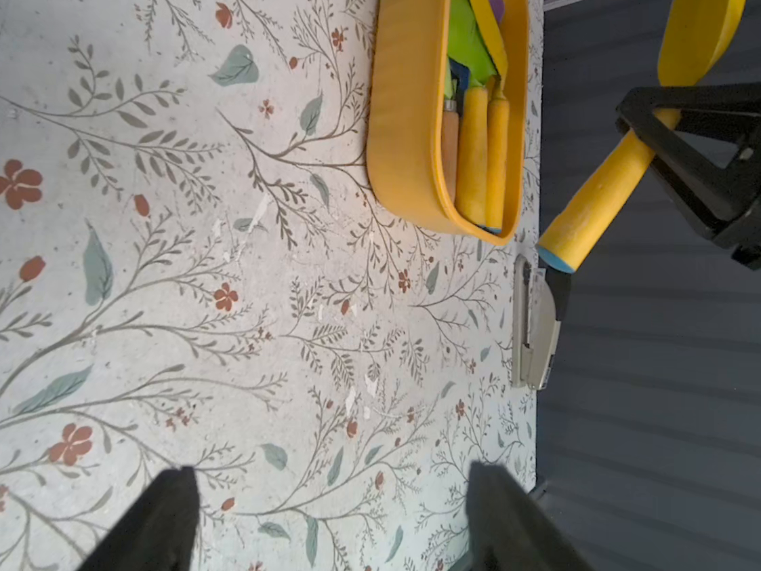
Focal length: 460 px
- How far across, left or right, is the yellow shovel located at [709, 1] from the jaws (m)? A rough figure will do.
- 0.21 meters right
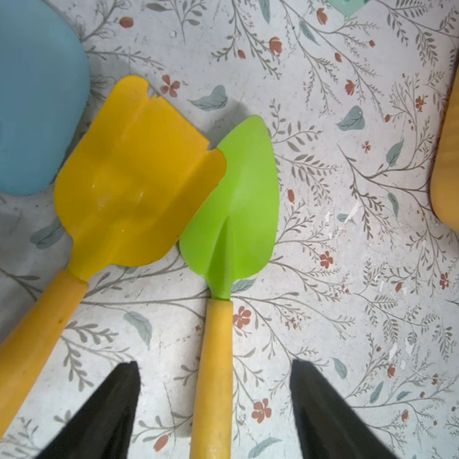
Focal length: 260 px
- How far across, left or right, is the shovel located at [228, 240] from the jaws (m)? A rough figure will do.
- 0.01 meters right
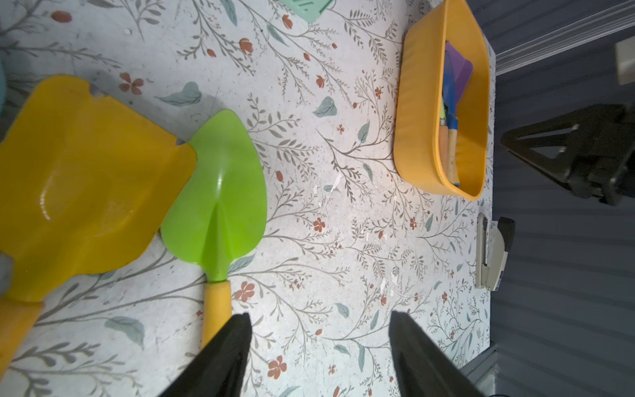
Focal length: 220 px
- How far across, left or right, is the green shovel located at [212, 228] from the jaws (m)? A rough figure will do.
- 0.07 meters left
